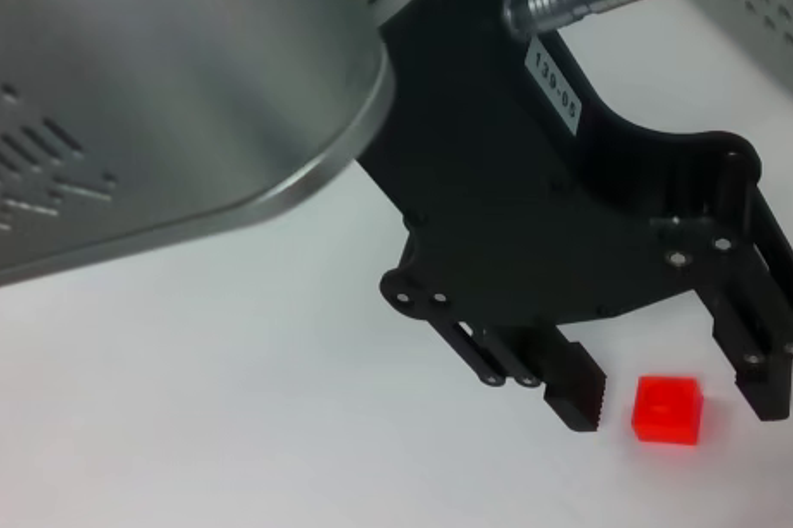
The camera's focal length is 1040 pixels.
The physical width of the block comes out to 0.7 inches.
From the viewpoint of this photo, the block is 11.0 inches away.
